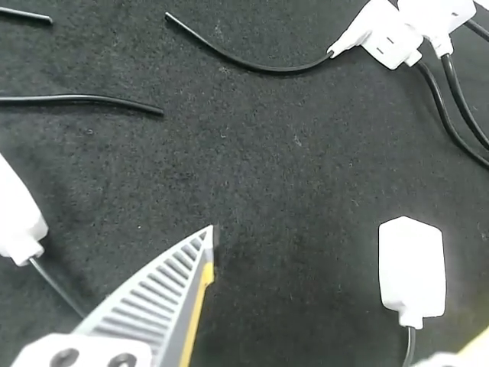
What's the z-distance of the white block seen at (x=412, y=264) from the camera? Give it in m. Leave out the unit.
0.182
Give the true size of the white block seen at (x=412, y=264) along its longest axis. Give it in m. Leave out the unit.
0.058
